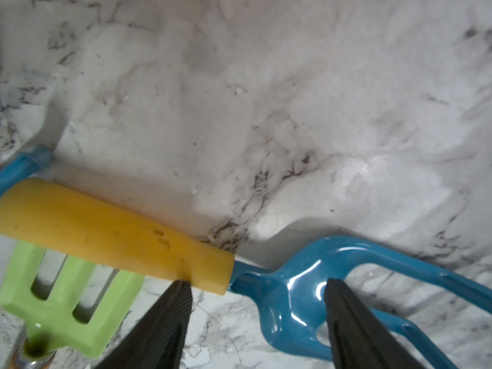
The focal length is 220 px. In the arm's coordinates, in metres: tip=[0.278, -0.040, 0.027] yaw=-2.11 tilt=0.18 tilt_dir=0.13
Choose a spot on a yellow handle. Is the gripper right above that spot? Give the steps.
Yellow handle: pixel (117, 236)
Where the gripper would land: (255, 273)
Gap right in the picture ≈ -0.059 m
Gap up in the picture ≈ 0.022 m
Picture right, in the arm's axes = (cos(yaw), sin(yaw)) = (cos(-2.11), sin(-2.11)) = (-0.513, -0.858)
Picture up, in the arm's axes = (-sin(yaw), cos(yaw)) = (0.858, -0.513)
Move = gap right × picture right + gap up × picture up = -0.059 × (-0.513, -0.858) + 0.022 × (0.858, -0.513) = (0.049, 0.039) m
Goal = tip + move = (0.278, -0.040) + (0.049, 0.039) = (0.327, -0.001) m
Distance to move = √(0.049² + 0.039²) = 0.063 m
Lined up (within 0.02 m)? 0.063 ≥ 0.02, so no
